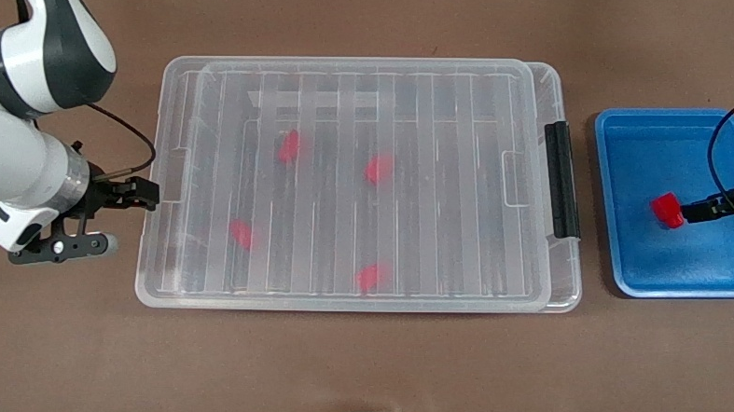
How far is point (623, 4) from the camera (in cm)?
123.6
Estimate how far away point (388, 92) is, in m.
0.968
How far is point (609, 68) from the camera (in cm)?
118.5
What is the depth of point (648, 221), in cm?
107.4
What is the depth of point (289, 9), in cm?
124.1
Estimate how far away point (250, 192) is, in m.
0.918
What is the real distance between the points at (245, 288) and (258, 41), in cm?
53.6
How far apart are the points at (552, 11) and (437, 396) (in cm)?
75.6
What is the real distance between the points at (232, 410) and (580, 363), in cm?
56.6
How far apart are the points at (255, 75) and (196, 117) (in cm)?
11.3
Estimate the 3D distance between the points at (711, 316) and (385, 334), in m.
0.540
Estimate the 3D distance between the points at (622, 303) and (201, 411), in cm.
71.0
